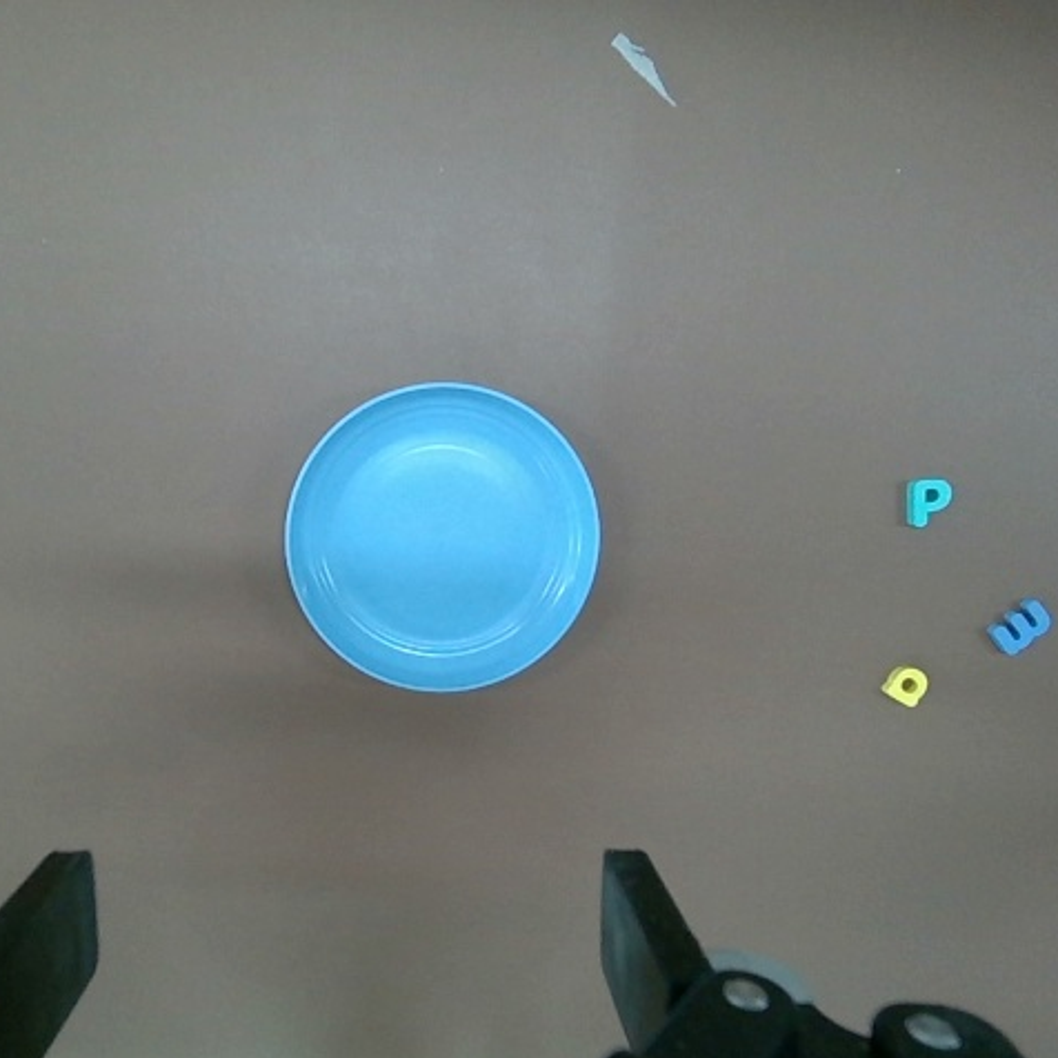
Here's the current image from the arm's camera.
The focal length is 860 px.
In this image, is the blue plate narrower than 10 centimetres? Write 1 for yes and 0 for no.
0
